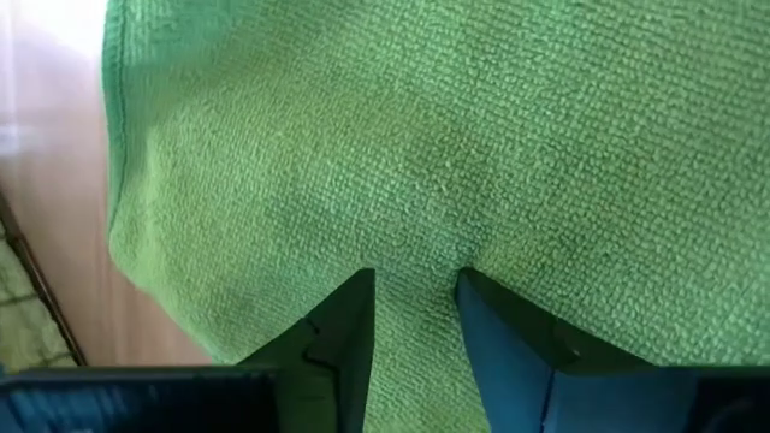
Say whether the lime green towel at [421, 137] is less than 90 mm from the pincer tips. Yes
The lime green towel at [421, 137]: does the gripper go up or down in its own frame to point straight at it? Up
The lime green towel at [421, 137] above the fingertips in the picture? Yes
